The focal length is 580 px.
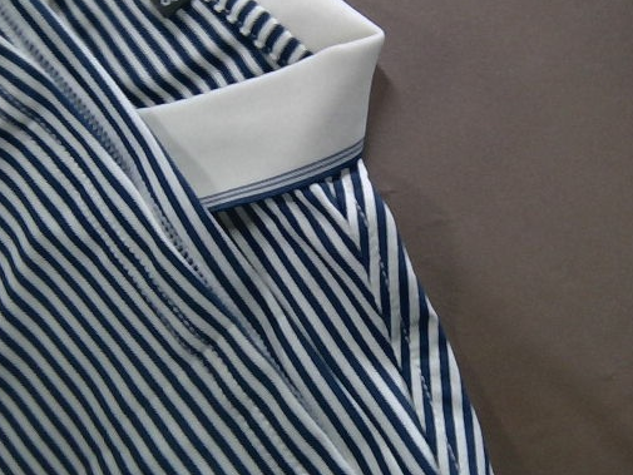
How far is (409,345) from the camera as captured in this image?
0.612 feet

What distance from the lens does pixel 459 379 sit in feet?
0.597

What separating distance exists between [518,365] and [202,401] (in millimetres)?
103

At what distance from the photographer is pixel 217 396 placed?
189 millimetres

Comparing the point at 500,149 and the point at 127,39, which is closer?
the point at 500,149

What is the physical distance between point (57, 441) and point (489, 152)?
0.580 ft

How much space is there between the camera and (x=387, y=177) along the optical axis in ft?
0.646

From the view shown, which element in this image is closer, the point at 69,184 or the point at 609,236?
the point at 609,236

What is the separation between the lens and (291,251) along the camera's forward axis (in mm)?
193

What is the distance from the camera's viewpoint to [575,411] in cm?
17.8

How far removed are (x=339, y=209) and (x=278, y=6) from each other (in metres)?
0.072

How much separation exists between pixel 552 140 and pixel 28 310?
0.187 meters

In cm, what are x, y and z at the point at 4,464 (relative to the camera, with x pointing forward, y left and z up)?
(20.1, 10.9, -7.9)

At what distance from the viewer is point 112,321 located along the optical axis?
198 mm

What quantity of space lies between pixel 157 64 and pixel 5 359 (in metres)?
0.117

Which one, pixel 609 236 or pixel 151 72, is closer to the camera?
pixel 609 236

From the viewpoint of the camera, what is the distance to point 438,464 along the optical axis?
6.83 inches

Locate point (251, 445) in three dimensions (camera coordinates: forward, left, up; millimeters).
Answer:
(185, 21, -67)

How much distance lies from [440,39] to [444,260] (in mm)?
75

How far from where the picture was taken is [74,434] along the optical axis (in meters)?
0.197

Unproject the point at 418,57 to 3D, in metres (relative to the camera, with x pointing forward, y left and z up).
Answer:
(0.200, -0.035, 0.062)
